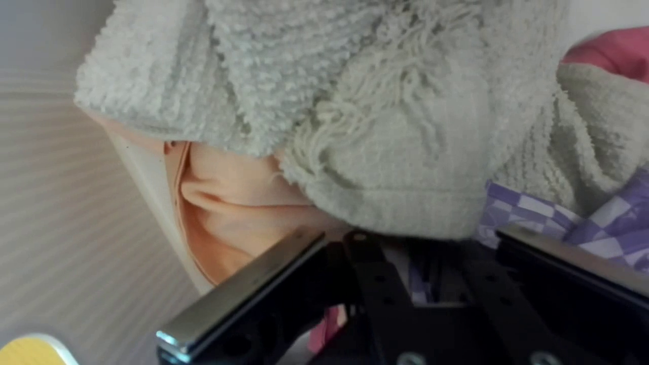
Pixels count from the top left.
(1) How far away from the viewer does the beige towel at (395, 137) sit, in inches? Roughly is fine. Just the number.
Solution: 4
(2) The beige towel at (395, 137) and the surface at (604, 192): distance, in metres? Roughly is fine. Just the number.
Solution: 0.11
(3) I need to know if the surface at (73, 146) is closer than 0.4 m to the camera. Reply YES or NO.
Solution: YES
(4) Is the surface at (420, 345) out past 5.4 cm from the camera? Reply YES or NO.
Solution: YES
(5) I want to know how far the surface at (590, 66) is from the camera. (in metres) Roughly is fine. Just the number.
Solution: 0.16
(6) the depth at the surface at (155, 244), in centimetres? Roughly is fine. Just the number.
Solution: 21
